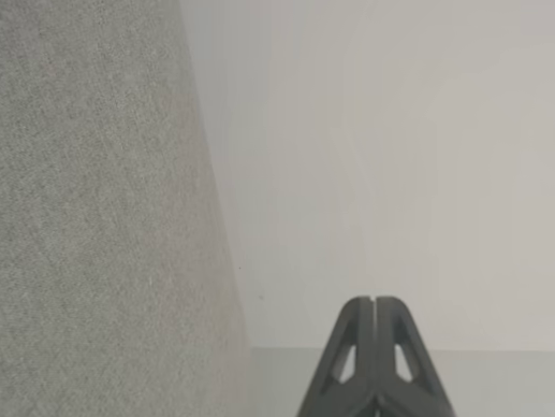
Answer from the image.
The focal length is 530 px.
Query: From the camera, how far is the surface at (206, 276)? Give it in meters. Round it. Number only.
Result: 0.38
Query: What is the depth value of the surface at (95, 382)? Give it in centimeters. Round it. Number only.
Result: 25
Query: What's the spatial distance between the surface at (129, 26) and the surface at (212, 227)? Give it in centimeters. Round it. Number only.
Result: 16
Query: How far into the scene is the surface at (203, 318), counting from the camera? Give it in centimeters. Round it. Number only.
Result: 37
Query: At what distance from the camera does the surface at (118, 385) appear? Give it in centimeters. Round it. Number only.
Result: 26
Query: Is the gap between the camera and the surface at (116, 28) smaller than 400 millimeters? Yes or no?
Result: Yes.
